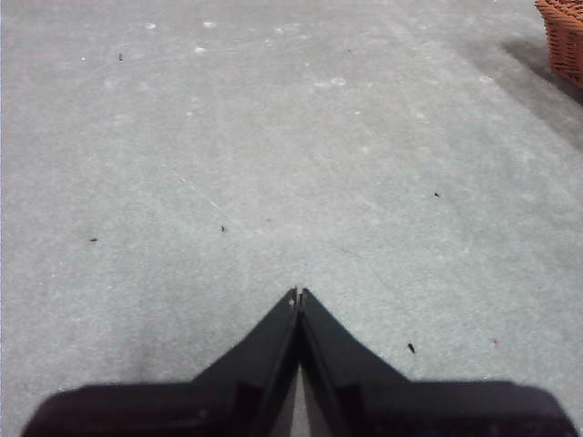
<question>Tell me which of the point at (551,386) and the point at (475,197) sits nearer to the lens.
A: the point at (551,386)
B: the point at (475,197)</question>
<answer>A</answer>
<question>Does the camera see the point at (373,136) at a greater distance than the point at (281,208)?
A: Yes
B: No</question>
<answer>A</answer>
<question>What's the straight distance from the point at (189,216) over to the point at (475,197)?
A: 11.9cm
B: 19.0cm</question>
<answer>B</answer>
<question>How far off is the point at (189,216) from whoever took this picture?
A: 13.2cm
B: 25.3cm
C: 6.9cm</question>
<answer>B</answer>
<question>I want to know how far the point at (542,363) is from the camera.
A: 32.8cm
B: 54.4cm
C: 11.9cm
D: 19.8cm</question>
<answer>D</answer>
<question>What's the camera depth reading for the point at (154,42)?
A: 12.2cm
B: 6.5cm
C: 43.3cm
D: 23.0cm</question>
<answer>C</answer>
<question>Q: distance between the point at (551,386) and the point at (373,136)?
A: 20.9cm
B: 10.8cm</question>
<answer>A</answer>
